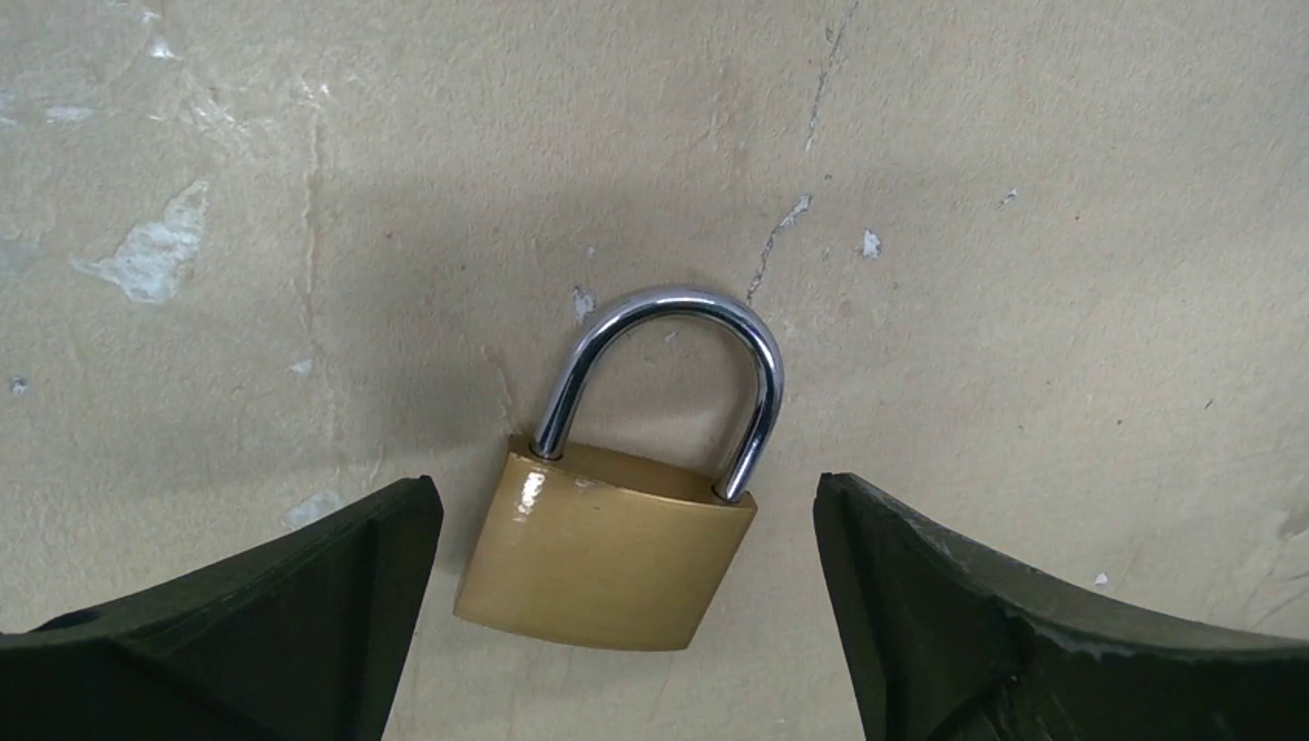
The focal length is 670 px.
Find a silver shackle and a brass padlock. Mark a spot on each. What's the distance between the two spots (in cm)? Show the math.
Silver shackle: at (647, 304), depth ≈ 15.5 cm
Brass padlock: at (615, 528), depth ≈ 16.1 cm
Offset across the image ≈ 5.4 cm
Depth offset = 16.1 - 15.5 = 0.6 cm
Total distance = √(offset across the image² + depth offset²) = √(5.4² + 0.6²) = 5.4 cm
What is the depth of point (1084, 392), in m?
0.195
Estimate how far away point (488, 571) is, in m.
0.161
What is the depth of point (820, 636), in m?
0.218
